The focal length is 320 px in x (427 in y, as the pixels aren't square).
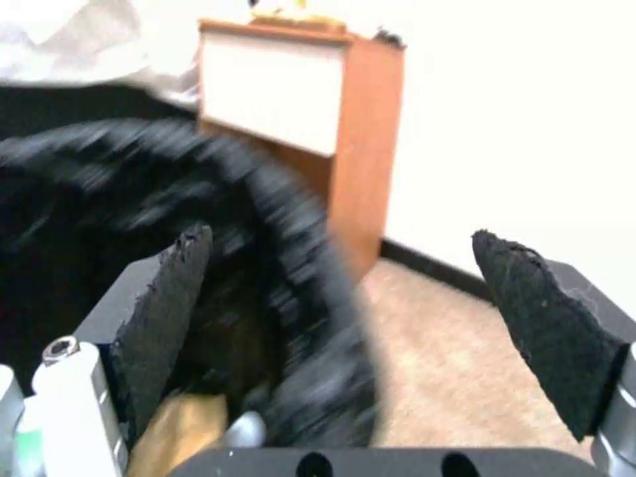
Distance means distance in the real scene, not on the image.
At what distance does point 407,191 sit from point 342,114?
0.348m

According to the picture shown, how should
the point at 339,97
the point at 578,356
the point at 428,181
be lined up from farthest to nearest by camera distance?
the point at 428,181
the point at 339,97
the point at 578,356

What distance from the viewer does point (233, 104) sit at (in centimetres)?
69.5

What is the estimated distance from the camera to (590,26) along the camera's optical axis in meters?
0.637

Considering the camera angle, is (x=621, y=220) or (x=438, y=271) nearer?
(x=621, y=220)

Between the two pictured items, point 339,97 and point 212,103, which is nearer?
point 339,97

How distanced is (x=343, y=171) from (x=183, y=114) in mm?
454

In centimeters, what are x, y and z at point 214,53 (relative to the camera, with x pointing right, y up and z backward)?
(-22.4, 30.0, -68.9)

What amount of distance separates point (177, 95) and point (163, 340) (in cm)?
83.7

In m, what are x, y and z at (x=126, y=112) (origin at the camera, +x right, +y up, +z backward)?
(-0.435, 0.216, -0.723)

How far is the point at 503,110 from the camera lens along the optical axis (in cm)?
74.0

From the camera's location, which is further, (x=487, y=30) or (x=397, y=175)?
(x=397, y=175)

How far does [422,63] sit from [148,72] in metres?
0.655

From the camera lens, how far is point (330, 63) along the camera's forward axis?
0.568 meters

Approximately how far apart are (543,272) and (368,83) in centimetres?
64.9

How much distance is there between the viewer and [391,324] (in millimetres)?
761

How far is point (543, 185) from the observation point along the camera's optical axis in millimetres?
730

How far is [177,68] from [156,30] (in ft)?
0.248

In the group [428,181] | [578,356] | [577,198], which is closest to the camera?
[578,356]

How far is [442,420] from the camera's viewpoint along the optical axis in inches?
22.50

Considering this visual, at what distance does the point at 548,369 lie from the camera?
8.9cm

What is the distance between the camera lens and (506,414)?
0.596 metres

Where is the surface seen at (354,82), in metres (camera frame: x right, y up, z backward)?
(0.069, 0.231, -0.630)
